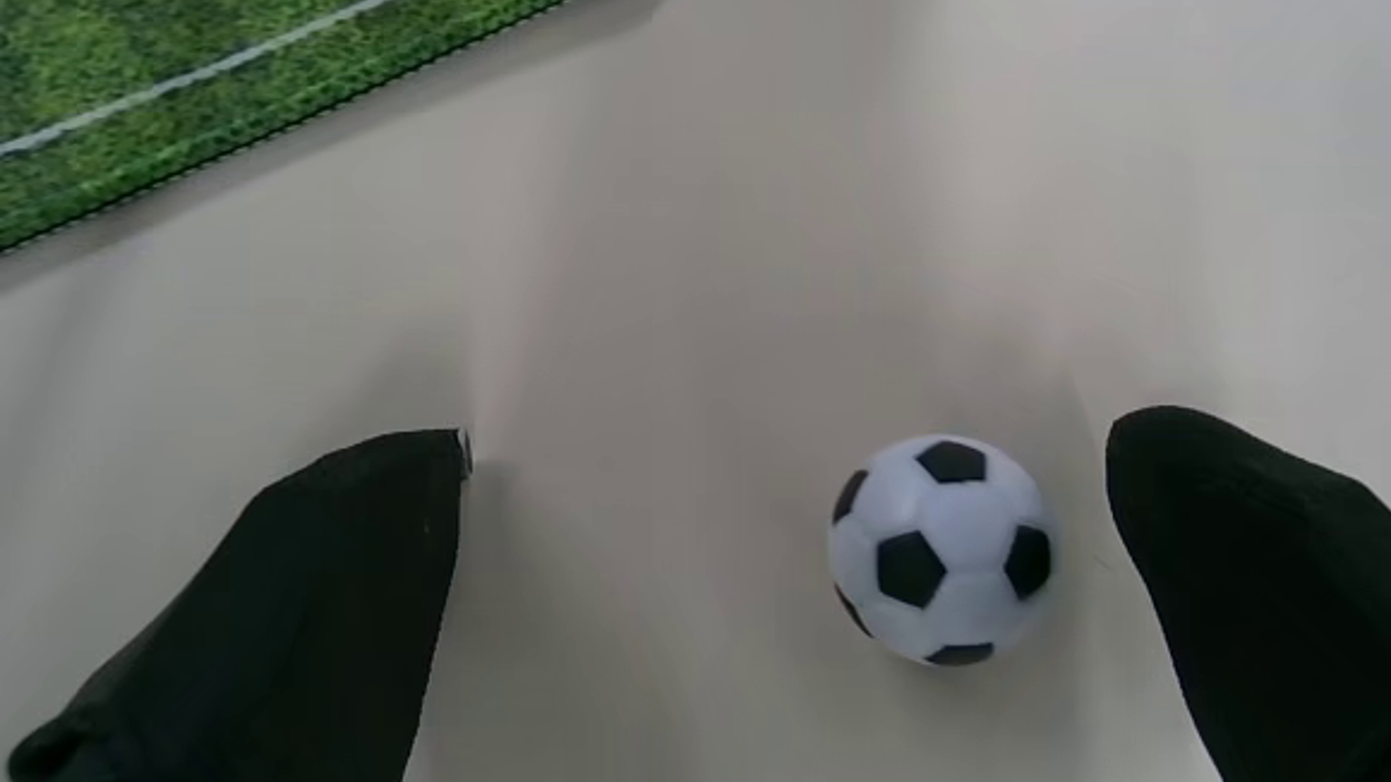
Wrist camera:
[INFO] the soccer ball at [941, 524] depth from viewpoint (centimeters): 9.5
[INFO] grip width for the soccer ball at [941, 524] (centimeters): 2.3
